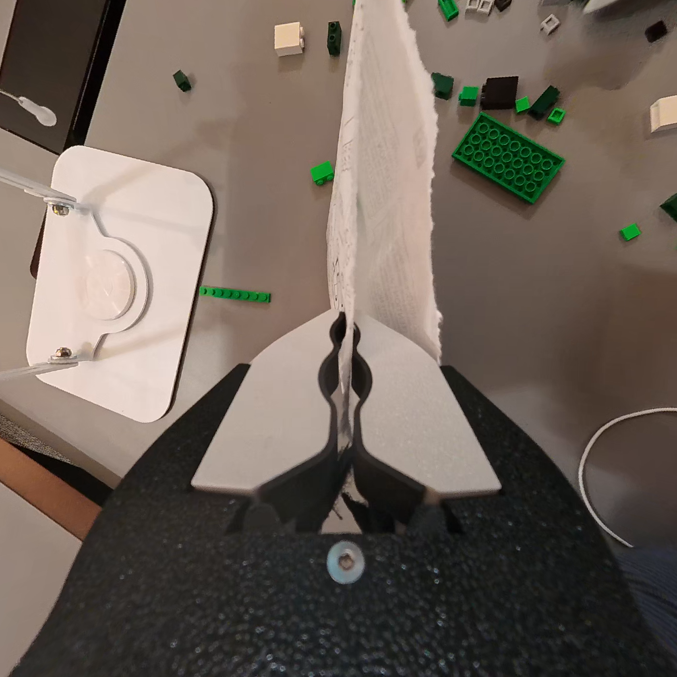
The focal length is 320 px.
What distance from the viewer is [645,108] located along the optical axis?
20.1 centimetres

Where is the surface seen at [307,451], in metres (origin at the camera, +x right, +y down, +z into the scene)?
(-0.007, 0.025, 0.071)

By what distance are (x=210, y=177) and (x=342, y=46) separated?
14.1cm

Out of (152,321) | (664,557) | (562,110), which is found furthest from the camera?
(152,321)

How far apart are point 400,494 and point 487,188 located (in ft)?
0.75

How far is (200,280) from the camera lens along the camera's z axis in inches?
11.13

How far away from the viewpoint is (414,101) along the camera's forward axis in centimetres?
9.2

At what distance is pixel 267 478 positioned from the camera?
66 mm

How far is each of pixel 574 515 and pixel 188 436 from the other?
3.13 inches

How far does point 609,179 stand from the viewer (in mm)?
209

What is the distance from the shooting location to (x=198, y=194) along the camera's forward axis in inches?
10.73

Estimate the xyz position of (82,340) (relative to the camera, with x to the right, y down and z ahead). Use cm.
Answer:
(-24.1, 0.2, 30.8)

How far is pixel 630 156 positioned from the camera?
205 mm

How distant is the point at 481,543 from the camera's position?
5.5cm

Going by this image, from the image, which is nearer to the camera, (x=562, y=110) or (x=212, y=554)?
(x=212, y=554)

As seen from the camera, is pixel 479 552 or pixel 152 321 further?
pixel 152 321

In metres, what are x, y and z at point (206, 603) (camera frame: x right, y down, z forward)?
(-0.018, 0.037, 0.046)

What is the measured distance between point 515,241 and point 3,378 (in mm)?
375

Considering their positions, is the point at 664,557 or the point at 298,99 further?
the point at 298,99

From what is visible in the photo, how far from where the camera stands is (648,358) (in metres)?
0.21

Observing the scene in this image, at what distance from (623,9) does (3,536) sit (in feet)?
2.03

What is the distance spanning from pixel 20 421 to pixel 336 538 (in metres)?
0.44

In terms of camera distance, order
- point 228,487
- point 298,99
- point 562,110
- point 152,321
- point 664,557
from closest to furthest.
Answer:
point 228,487
point 664,557
point 562,110
point 298,99
point 152,321
